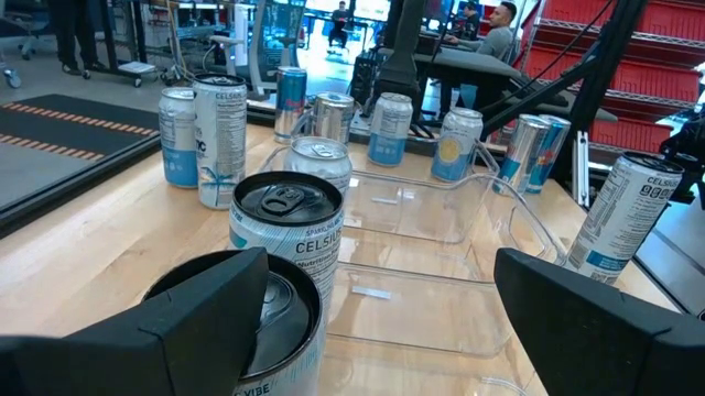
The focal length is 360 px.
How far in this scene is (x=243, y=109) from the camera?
1.371 ft

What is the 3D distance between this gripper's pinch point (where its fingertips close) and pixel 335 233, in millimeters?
66

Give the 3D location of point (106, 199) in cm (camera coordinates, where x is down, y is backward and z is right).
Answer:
(-0.4, -44.0, -31.0)

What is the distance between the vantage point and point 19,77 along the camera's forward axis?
368.1 cm

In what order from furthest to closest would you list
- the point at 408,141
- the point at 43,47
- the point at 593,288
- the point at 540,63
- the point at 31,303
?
the point at 43,47
the point at 540,63
the point at 408,141
the point at 31,303
the point at 593,288

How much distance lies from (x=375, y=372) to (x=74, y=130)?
3.41 metres

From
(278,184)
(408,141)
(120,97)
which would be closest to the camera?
(278,184)

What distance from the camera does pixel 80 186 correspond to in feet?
1.46

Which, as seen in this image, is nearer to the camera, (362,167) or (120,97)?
(362,167)

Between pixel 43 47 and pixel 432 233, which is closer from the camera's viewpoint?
pixel 432 233

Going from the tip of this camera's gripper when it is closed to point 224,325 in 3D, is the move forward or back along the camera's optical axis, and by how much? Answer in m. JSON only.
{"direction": "back", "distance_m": 0.034}

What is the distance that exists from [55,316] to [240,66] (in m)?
2.85

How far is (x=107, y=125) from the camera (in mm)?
2937

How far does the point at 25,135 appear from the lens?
8.369 feet

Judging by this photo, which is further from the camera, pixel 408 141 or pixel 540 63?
pixel 540 63

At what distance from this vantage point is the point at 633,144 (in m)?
2.11

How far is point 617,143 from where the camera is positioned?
2.13 m

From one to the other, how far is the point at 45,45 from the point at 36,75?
2.582ft

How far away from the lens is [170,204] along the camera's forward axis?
1.485ft

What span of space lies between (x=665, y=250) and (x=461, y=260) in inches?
104.04

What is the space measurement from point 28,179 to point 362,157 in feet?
7.75

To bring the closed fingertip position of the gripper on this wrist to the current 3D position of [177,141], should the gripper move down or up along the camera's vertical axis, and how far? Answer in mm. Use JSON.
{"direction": "up", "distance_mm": 97}

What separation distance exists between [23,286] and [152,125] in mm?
3236

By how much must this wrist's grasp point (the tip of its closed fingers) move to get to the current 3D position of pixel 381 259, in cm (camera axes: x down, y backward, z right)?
(4.7, -30.8, 2.0)

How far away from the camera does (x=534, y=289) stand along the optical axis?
0.09 metres

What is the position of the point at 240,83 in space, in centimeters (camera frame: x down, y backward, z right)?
(-13.9, -41.3, -13.3)

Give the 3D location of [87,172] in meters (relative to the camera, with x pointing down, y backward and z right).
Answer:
(-0.040, -0.466, -0.353)
